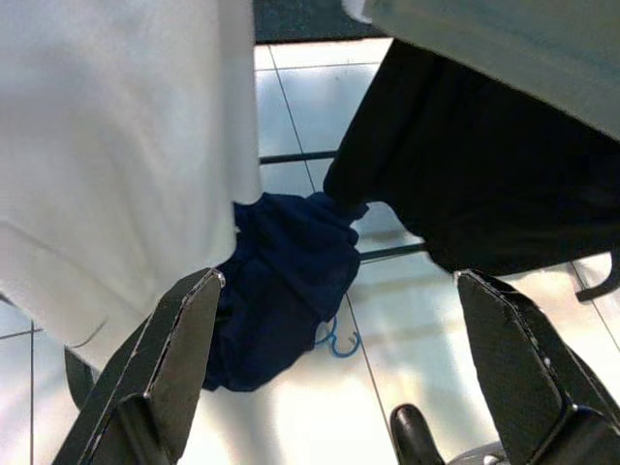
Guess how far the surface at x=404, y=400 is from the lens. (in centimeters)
72.4 centimeters
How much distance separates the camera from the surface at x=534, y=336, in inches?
3.0 inches
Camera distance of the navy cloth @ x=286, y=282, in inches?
26.2 inches
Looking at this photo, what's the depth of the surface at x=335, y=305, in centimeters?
71.3 centimeters
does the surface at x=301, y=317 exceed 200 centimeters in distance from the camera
no
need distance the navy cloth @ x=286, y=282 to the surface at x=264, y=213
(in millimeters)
126 millimeters
